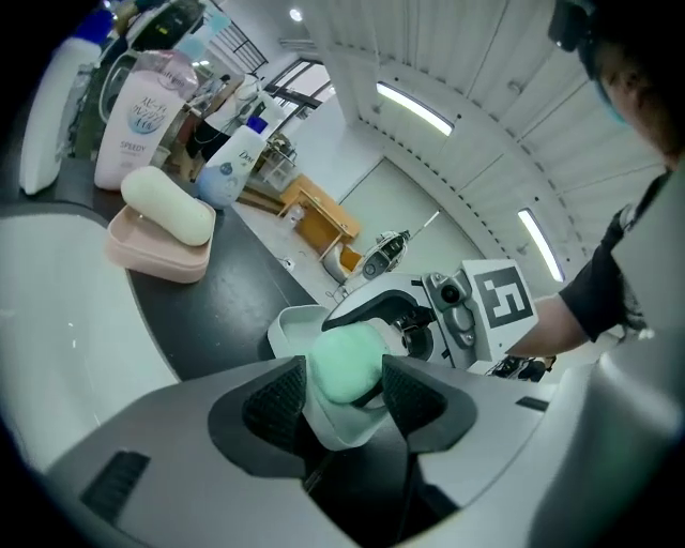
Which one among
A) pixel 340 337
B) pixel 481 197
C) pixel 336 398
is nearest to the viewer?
pixel 336 398

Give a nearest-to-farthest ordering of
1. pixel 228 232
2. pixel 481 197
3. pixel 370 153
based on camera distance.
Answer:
pixel 228 232 → pixel 481 197 → pixel 370 153

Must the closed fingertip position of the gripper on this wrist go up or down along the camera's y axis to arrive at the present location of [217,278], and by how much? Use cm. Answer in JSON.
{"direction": "up", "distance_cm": 5.1}

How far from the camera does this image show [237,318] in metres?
0.124

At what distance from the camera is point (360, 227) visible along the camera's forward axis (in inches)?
127.05

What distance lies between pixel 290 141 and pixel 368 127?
6.476ft

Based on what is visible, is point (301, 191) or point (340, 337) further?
point (301, 191)

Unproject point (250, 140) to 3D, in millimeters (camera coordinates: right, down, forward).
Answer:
(-124, -179, 157)

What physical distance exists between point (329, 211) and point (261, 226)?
1574 millimetres

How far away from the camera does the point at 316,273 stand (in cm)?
243.2

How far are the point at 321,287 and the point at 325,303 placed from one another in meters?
0.307

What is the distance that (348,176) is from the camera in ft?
10.906

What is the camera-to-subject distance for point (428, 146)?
2.224m

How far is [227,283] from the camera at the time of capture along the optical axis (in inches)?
5.53

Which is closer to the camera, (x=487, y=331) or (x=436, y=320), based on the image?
(x=487, y=331)

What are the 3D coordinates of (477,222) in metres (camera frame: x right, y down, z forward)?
(2.780, -1.149, 2.760)

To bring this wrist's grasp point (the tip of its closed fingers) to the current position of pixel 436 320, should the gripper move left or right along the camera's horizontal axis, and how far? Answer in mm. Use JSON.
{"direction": "right", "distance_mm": 79}

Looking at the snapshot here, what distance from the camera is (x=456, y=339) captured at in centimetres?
12.7

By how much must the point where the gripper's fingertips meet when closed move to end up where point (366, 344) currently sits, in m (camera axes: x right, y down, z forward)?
(0.010, 0.004, 0.022)

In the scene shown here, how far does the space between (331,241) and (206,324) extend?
3.293 metres

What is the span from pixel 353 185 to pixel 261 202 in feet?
6.528

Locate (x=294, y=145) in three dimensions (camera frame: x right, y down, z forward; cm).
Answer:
(-127.8, -332.6, 333.1)

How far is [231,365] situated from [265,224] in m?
2.665

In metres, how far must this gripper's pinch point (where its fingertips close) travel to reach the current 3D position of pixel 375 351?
0.028

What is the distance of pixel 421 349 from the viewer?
0.145 metres

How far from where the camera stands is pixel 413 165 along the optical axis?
2.933 meters

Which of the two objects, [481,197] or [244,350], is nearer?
[244,350]
